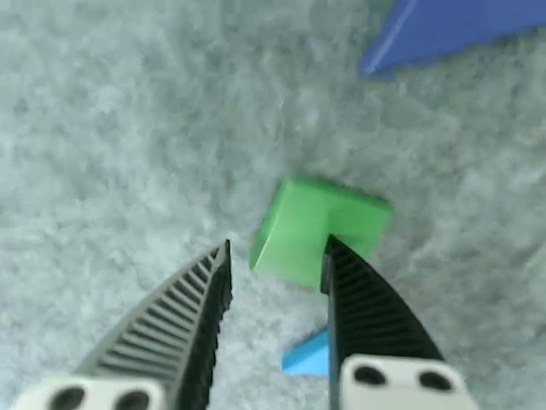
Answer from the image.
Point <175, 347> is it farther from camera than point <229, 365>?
No

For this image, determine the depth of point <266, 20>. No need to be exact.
93 millimetres

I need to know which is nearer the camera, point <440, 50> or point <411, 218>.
Point <440, 50>

